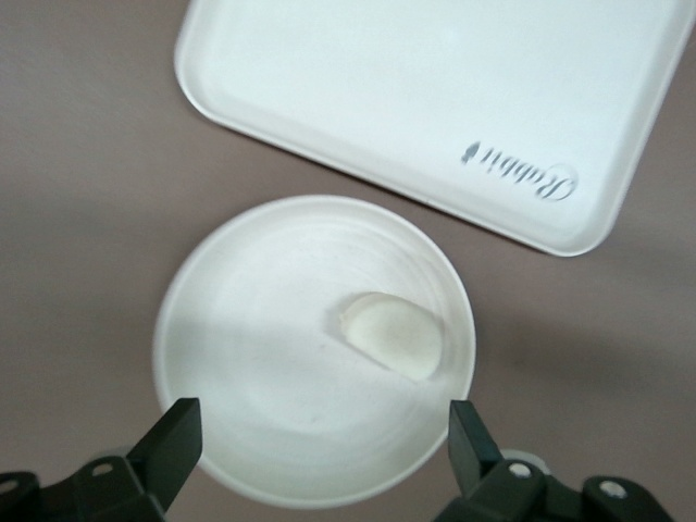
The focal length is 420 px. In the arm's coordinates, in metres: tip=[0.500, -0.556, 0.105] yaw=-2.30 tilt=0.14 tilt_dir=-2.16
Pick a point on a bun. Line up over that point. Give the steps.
Bun: at (393, 335)
Where the gripper would land: (312, 349)
Gap right in the picture ~ 0.053 m
Gap up in the picture ~ 0.008 m
Picture right, in the arm's axes = (cos(yaw), sin(yaw)) = (cos(-2.30), sin(-2.30)) = (-0.666, -0.746)
Picture up, in the arm's axes = (-sin(yaw), cos(yaw)) = (0.746, -0.666)
Move = gap right * picture right + gap up * picture up = 0.053 * (-0.666, -0.746) + 0.008 * (0.746, -0.666) = (-0.029, -0.045) m
Goal = tip + move = (0.500, -0.556) + (-0.029, -0.045) = (0.471, -0.601) m
Distance to move = sqrt((-0.029)**2 + (-0.045)**2) = 0.054 m
Already lined up (within 0.02 m)? 0.054 >= 0.02, so no
